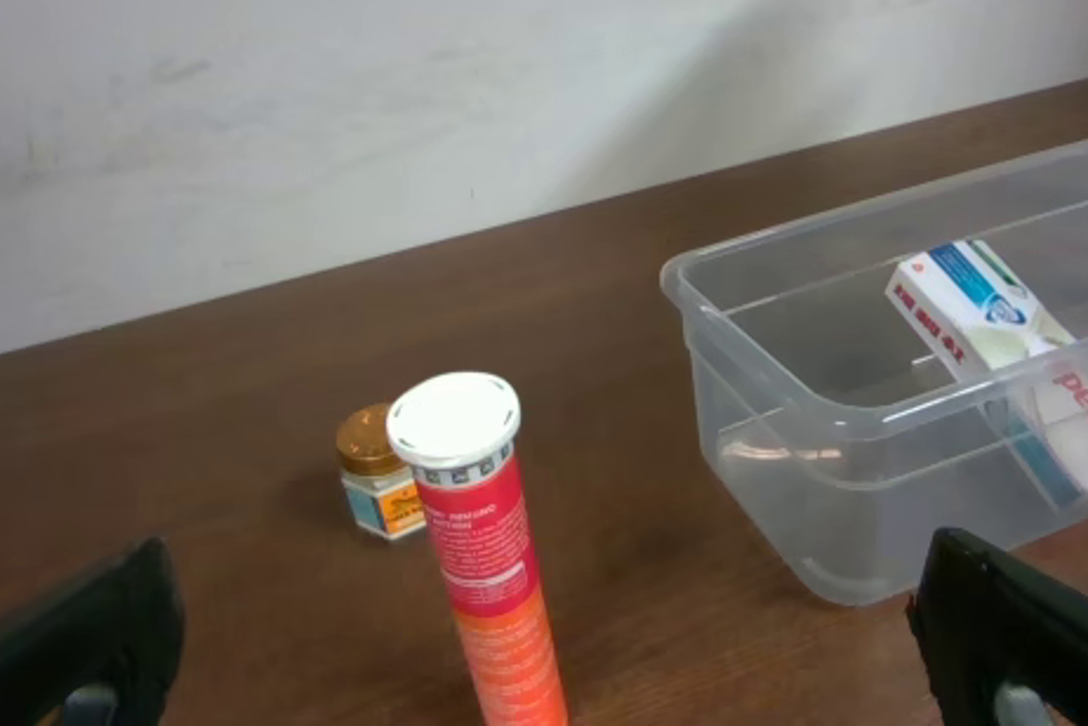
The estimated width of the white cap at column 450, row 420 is 33 millimetres.
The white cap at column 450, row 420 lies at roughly 183 millimetres from the camera.
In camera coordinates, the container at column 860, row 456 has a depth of 245 millimetres.
